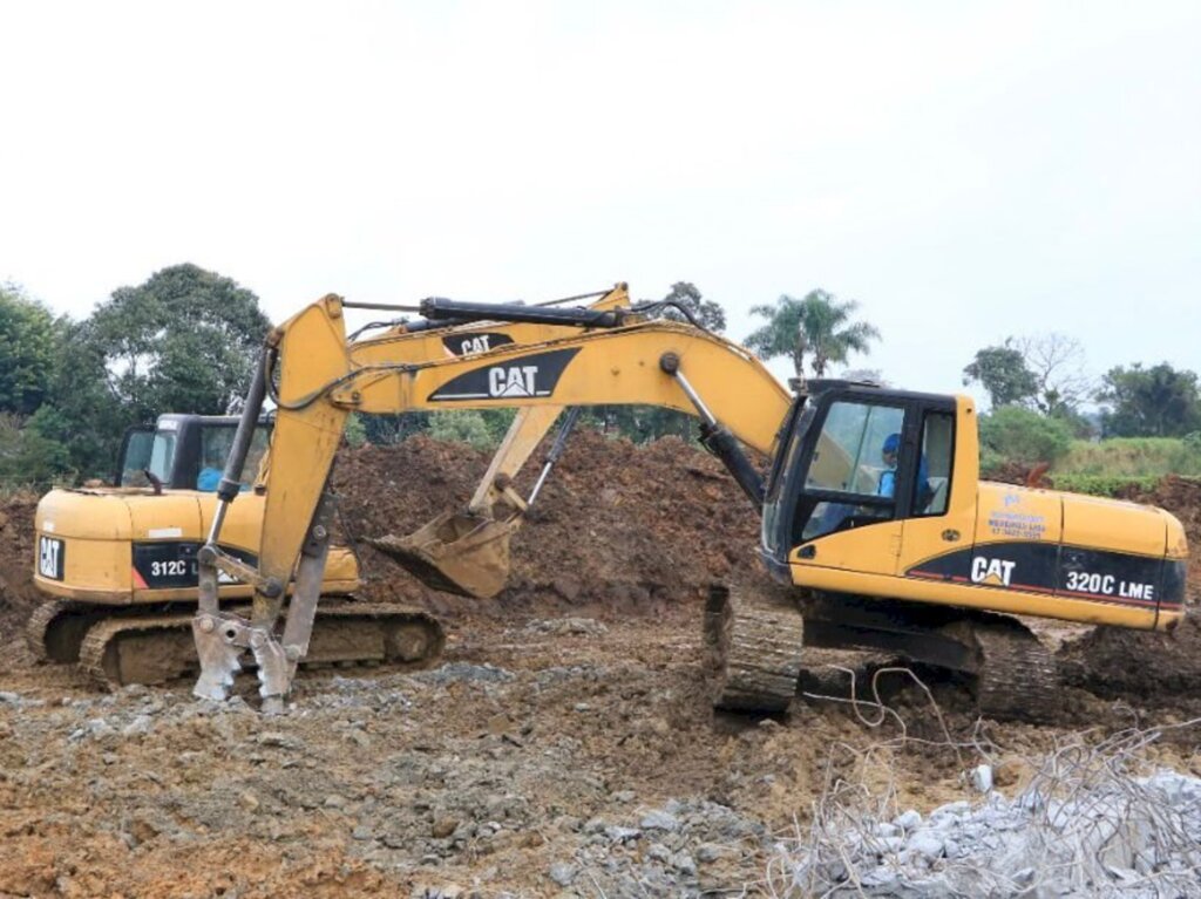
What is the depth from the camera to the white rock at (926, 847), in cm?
509.4
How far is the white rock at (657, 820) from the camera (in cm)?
666.8
